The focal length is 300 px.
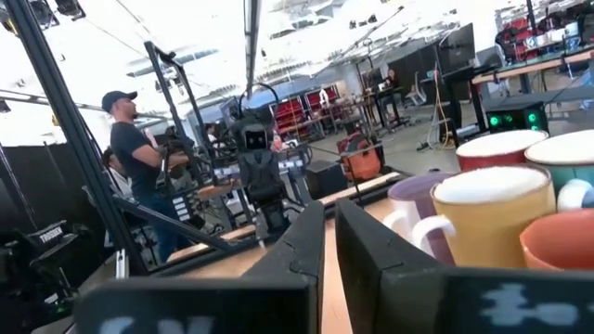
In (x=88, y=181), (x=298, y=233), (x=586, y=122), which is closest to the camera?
(x=298, y=233)

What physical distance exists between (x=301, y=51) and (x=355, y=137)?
1952mm

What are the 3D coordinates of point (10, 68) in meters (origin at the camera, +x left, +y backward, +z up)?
(3.649, -3.792, 1.272)

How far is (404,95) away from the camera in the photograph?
5.080 meters

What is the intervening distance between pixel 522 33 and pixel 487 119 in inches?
43.82

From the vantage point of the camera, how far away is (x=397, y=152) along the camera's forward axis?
474.0 cm

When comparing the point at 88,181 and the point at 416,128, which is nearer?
the point at 88,181

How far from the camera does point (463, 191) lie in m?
0.277

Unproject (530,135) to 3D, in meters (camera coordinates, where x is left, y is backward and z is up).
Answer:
(-0.287, -0.365, 0.040)

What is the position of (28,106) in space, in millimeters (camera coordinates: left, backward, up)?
(3495, -3860, 804)

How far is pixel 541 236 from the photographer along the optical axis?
22.9 centimetres

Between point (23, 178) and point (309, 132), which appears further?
point (309, 132)

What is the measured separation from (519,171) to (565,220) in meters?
0.071

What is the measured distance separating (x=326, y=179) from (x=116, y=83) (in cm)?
376.9

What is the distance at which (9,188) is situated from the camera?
2.936 m

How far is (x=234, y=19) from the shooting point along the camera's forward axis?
495.4 cm

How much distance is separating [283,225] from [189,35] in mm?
4870

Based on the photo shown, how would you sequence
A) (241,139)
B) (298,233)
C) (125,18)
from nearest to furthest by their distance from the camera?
(298,233), (241,139), (125,18)

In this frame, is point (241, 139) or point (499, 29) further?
point (499, 29)

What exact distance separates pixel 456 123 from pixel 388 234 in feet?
15.721

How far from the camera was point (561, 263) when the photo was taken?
0.228 metres

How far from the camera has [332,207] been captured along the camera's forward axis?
84.9cm

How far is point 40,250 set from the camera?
85.5 cm
